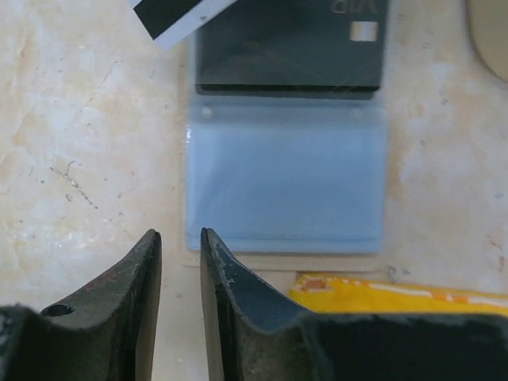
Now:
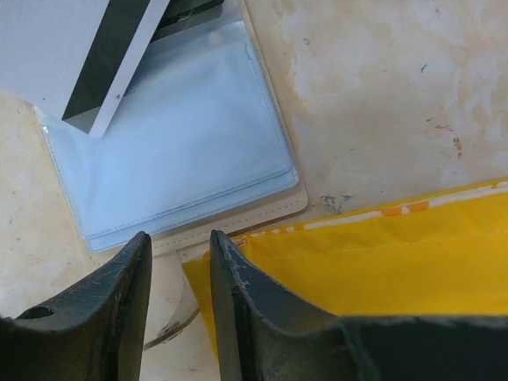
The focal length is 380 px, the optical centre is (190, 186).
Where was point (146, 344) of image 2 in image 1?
[197, 339]
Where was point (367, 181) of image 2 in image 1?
[425, 266]
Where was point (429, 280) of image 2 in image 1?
hidden
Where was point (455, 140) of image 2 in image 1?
[500, 257]
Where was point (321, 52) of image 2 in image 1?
[430, 155]
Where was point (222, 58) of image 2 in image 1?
[360, 133]
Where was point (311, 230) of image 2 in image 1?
[373, 290]
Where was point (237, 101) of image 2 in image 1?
[361, 171]
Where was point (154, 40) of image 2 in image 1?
[308, 98]
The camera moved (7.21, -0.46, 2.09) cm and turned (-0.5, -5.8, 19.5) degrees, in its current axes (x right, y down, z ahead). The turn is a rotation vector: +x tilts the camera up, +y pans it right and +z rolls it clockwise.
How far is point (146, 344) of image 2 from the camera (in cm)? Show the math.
In image 1: (197, 339)
Lens distortion: small
Corrected for the turn = (197, 339) rotated by (0.5, 5.8, -19.5) degrees = (286, 320)
Parallax in x = 286 − 146 = 140 px
Pixels from centre = 286 − 190 = 96 px
Depth = (focal length × move right − pixels from centre × move ahead) ÷ parallax = (380 × 7.21 − 96 × 2.09) ÷ 140 = (2739.8 − 200.64) ÷ 140 = 2539.16 ÷ 140 = 18.1 cm
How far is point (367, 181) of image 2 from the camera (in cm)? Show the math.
In image 1: (425, 266)
Lens distortion: small
Corrected for the turn = (425, 266) rotated by (0.5, 5.8, -19.5) degrees = (495, 173)
Parallax in x = 495 − 367 = 128 px
Pixels from centre = 495 − 190 = 305 px
Depth = (focal length × move right − pixels from centre × move ahead) ÷ parallax = (380 × 7.21 − 305 × 2.09) ÷ 128 = (2739.8 − 637.45) ÷ 128 = 2102.35 ÷ 128 = 16.4 cm
